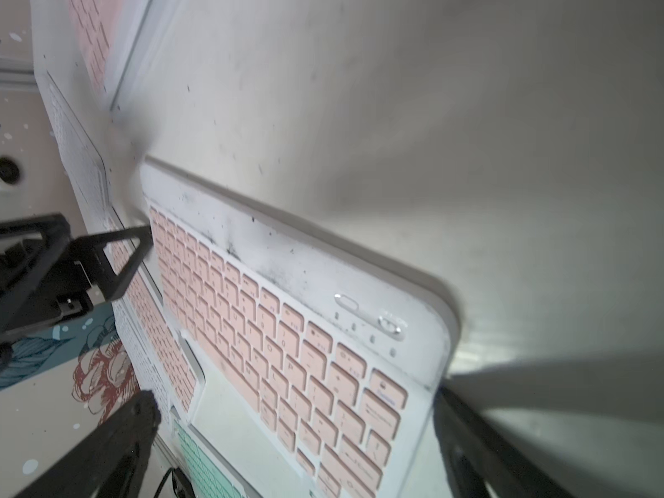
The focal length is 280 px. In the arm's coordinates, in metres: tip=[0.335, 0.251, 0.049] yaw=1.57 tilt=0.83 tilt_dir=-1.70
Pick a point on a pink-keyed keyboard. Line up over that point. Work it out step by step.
Pink-keyed keyboard: at (327, 399)
Where the gripper would land: (352, 357)
Error right in the picture ~ -0.011 m
Error up in the picture ~ -0.031 m
Picture right, in the arm's axes = (cos(yaw), sin(yaw)) = (cos(1.57), sin(1.57)) = (0.001, 1.000)
Picture up, in the arm's axes = (-sin(yaw), cos(yaw)) = (-1.000, 0.001)
Move = error right * picture right + error up * picture up = -0.011 * (0.001, 1.000) + (-0.031) * (-1.000, 0.001) = (0.031, -0.011) m
Goal = tip + move = (0.335, 0.251) + (0.031, -0.011) = (0.366, 0.240) m
Length of the move = sqrt(0.031**2 + (-0.011)**2) = 0.033 m
Lined up already (within 0.02 m)? 0.033 >= 0.02, so no
